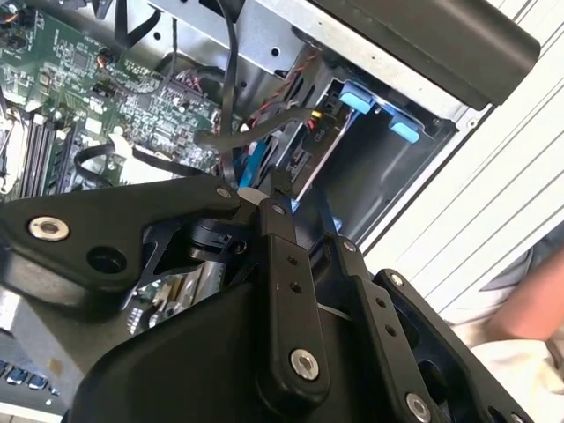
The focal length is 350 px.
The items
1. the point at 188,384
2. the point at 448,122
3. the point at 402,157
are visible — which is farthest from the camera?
the point at 402,157

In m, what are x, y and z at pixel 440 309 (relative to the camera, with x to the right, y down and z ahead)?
(0.228, 0.142, 0.499)

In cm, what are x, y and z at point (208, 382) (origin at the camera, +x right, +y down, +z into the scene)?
(-1.3, 3.0, 6.0)

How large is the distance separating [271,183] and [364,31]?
78 mm

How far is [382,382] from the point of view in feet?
0.226

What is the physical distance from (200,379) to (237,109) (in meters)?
0.294

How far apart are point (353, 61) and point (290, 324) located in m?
0.128

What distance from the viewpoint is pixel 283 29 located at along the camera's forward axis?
0.694 ft

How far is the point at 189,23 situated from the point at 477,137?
297 mm

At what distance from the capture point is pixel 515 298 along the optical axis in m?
0.625

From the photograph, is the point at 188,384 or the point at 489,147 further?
the point at 489,147

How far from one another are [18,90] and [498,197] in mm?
497

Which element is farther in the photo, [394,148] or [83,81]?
[83,81]

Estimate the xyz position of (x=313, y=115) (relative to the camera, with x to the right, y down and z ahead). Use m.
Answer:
(0.017, -0.049, 0.181)

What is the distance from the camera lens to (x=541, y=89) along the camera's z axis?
328mm

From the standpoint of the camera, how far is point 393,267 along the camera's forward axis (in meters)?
0.452

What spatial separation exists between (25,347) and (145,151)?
0.294 m

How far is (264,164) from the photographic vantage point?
0.833ft

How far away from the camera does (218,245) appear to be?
0.114 m

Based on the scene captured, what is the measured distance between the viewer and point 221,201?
0.358 feet

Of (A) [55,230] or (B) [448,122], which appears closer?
(A) [55,230]

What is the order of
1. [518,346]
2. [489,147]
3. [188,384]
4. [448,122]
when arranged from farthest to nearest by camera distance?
[518,346], [489,147], [448,122], [188,384]

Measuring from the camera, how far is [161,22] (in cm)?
28.9
